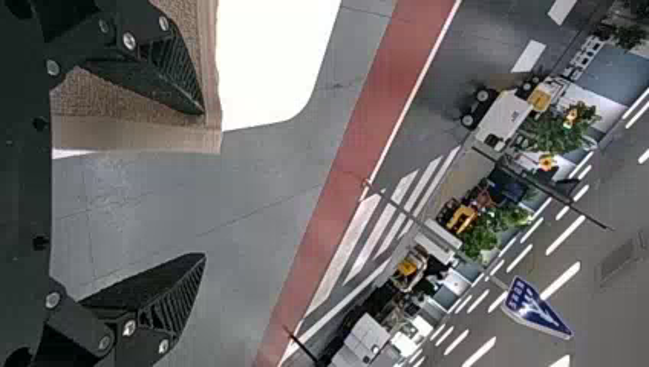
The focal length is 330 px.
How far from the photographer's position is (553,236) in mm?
8054

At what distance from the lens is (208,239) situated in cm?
184.5

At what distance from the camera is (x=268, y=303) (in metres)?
3.28

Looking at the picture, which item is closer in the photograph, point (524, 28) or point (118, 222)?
point (118, 222)

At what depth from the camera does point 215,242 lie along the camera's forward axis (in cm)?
191.1

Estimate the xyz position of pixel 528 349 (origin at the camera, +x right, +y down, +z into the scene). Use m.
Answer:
(2.928, 2.461, 4.834)

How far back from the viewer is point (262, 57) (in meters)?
0.32

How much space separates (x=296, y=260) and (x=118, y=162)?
2174 mm

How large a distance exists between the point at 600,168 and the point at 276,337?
9.62 meters

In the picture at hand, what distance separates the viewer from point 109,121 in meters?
0.25

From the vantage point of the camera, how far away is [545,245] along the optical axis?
809.9 cm

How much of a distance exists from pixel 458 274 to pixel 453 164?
359.87 inches

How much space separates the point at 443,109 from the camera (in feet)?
12.89

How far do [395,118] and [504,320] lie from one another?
604.7 centimetres

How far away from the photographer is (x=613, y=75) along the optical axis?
11369mm

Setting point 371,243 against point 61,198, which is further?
point 371,243

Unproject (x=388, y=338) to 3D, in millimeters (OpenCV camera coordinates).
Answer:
(1310, 3512, 7411)

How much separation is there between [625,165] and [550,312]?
6.66 meters

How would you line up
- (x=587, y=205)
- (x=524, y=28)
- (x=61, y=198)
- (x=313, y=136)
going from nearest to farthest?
(x=61, y=198)
(x=313, y=136)
(x=524, y=28)
(x=587, y=205)

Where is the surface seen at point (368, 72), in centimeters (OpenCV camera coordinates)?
(24.3, -69.1, 209.2)

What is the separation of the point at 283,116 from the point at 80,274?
1.39 m

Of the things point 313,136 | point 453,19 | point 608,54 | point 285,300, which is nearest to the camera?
point 313,136

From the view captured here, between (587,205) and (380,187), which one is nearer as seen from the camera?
(380,187)
